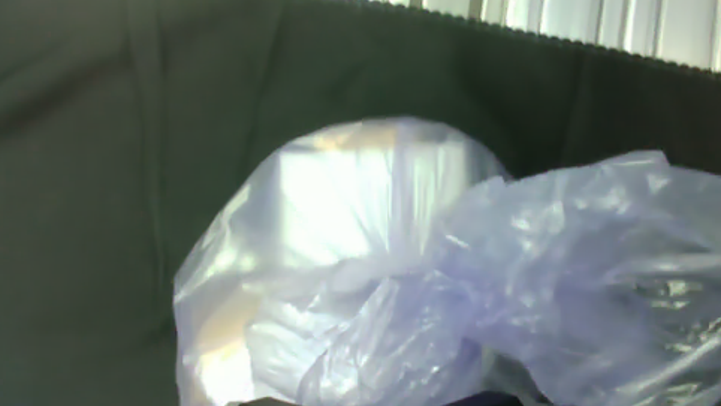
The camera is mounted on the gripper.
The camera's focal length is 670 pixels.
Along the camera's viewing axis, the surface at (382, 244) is 32.4 cm out.
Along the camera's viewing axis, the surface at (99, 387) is 43.7 cm out.
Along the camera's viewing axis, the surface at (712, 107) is 44.1 cm out.
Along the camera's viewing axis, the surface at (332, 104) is 44.7 cm out.
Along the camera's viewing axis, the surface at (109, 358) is 43.8 cm out.
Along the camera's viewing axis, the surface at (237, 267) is 33.4 cm out.
